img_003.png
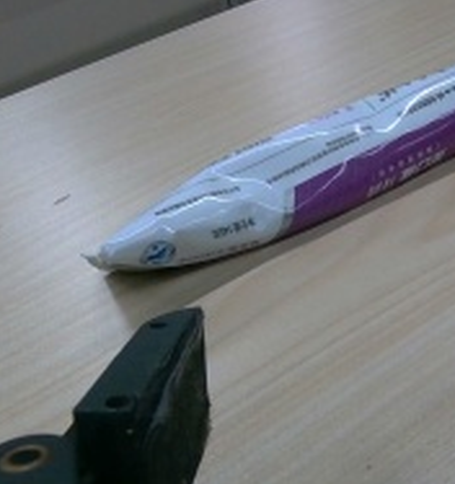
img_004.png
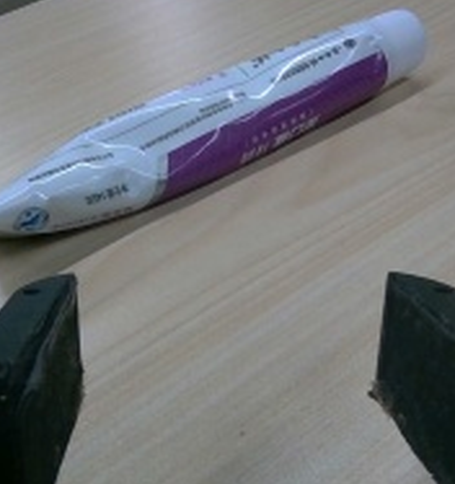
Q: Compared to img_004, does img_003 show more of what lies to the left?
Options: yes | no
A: yes
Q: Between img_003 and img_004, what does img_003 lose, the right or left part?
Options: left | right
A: right
